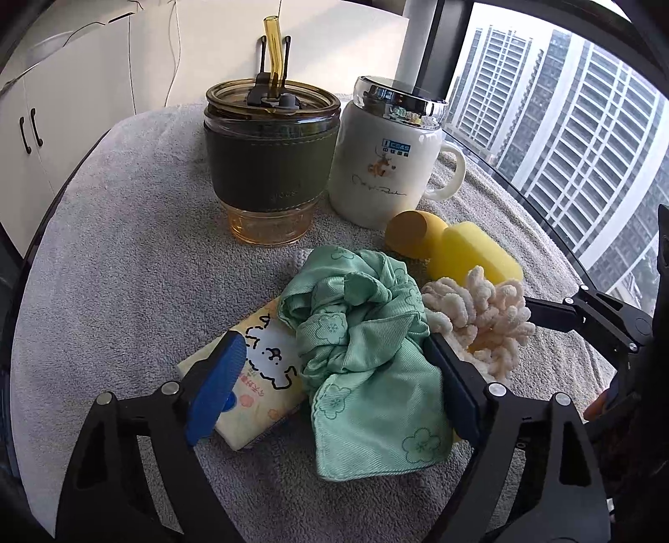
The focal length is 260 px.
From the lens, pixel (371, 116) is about 15.8 cm away.
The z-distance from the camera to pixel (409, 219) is 19.4 cm.
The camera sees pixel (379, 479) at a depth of 10.1 cm.
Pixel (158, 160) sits 25.9 cm from the camera.
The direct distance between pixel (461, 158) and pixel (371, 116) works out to 9.6 cm.
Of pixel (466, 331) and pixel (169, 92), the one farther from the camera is pixel (169, 92).
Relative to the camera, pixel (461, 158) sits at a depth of 19.5 cm.
